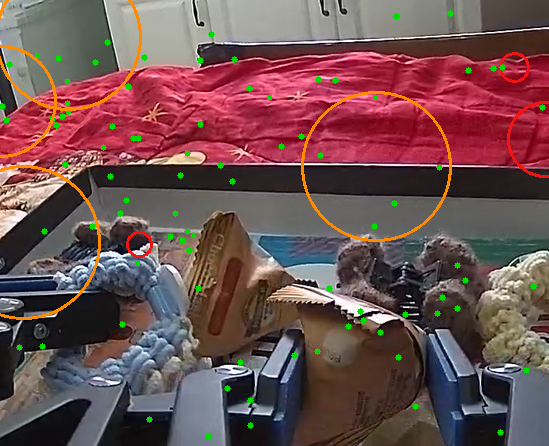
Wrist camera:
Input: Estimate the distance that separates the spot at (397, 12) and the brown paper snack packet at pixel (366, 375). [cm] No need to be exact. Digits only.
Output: 165
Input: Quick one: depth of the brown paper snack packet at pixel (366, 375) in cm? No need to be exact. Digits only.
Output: 12
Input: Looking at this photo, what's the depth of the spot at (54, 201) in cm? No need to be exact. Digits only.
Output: 31
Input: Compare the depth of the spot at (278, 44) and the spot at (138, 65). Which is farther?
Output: spot at (138, 65)
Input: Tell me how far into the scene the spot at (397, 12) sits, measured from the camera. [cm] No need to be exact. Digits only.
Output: 160
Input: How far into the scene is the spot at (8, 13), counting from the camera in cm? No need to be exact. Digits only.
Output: 177
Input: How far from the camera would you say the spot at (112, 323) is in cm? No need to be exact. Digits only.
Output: 20
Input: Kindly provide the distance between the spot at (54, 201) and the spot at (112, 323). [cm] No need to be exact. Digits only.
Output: 14
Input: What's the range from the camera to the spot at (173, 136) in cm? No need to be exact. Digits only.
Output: 46
